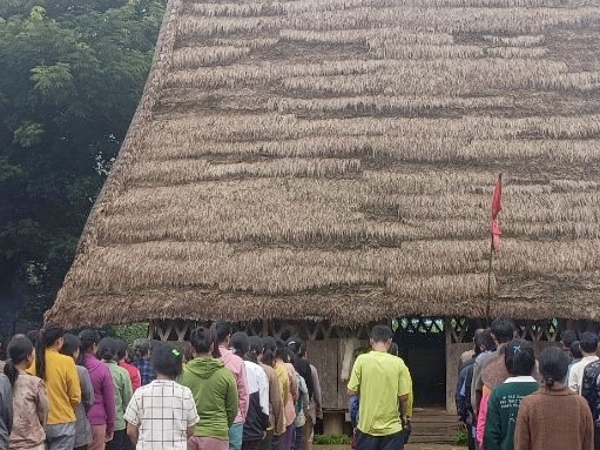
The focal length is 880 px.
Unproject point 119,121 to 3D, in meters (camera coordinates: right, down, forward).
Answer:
(-3.49, -2.00, 16.93)

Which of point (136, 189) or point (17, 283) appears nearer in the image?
point (136, 189)

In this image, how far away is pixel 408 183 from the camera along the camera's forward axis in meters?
12.0

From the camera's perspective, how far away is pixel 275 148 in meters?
12.4

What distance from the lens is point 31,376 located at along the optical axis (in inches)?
244

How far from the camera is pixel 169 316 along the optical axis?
36.1 ft

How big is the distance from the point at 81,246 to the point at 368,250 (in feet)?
12.4

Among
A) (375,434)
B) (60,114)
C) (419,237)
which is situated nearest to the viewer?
(375,434)

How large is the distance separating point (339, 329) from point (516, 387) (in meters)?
6.71

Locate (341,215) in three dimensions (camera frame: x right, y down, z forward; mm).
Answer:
(548, -127, 11691)

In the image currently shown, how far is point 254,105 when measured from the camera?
12982 millimetres

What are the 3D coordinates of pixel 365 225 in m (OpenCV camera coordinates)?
(0.87, 0.00, 11.58)

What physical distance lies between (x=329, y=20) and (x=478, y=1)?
2.40m

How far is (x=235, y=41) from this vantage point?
13.8m

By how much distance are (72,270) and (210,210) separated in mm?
1957

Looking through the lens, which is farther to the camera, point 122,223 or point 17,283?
point 17,283

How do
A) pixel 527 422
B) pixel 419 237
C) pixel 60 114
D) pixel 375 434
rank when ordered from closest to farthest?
pixel 527 422 → pixel 375 434 → pixel 419 237 → pixel 60 114

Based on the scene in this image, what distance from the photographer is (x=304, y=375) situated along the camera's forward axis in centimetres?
862

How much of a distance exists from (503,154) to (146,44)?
8050 millimetres

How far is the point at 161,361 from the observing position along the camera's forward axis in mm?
5647

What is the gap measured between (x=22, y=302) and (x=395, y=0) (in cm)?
987

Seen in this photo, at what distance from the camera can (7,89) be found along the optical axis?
16065 millimetres

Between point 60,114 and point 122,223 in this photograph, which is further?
point 60,114
